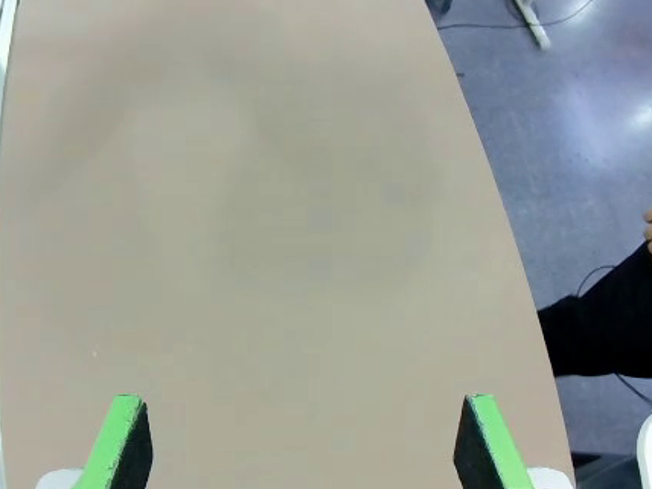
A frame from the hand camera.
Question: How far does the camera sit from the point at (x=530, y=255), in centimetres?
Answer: 175.7

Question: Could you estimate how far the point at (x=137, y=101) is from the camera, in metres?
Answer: 0.617

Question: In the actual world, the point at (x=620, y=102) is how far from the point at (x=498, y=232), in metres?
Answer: 2.005

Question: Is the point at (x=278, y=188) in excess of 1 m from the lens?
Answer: no

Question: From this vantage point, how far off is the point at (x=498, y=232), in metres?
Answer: 0.664

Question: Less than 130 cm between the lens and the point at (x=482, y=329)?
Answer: yes

